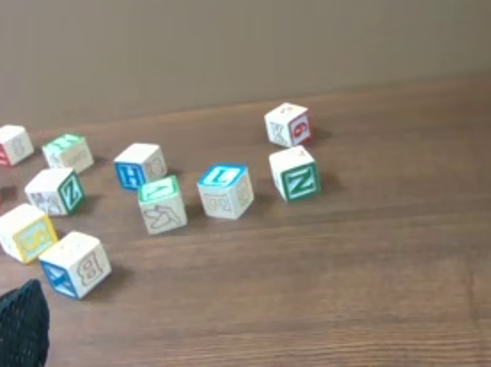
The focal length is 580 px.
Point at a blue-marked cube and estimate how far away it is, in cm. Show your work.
Pixel: (140, 163)
Edges: (118, 175), (161, 153)
Apparent span = √((161 - 118)² + (175 - 153)²) = 48 px
Real span ≈ 4.1 cm
Distance from the camera = focal length · real span / apparent span = 580 · 4.1 / 48 = 49.5 cm
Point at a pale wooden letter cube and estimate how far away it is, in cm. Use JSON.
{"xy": [9, 149], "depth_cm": 58.0}
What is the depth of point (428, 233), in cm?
39.6
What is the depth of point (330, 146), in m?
0.525
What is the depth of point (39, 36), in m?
0.616
